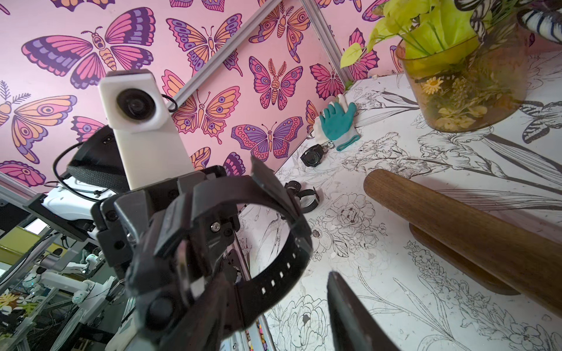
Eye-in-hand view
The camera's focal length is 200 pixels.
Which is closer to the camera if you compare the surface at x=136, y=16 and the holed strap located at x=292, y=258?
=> holed strap located at x=292, y=258
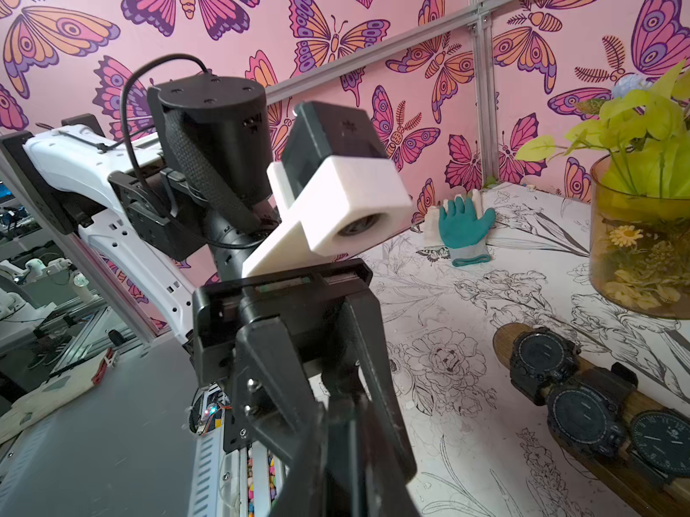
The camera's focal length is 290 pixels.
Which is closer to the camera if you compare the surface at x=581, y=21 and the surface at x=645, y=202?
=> surface at x=645, y=202
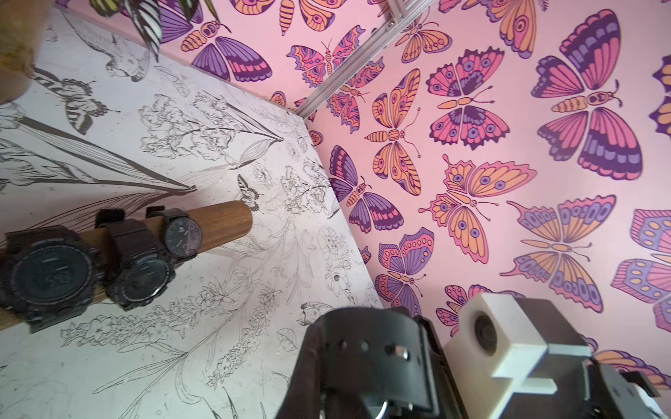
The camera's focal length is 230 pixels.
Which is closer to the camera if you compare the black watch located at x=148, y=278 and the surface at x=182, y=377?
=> black watch located at x=148, y=278
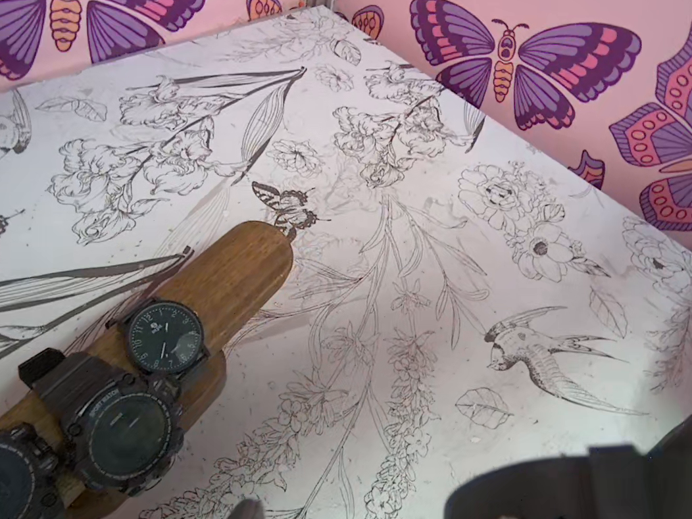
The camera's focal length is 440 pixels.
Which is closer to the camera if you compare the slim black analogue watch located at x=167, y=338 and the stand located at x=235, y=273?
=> slim black analogue watch
